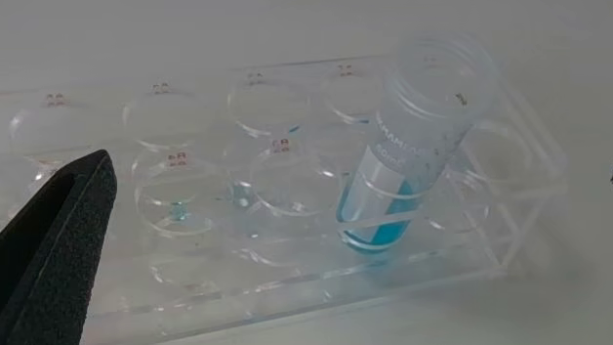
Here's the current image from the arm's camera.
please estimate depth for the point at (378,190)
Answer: roughly 8.9 inches
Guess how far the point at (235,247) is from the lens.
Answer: roughly 11.0 inches
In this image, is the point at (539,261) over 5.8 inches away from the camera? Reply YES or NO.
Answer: YES
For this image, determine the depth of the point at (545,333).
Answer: roughly 10.9 inches
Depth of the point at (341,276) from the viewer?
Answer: roughly 10.9 inches
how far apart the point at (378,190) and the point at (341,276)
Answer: roughly 2.5 inches
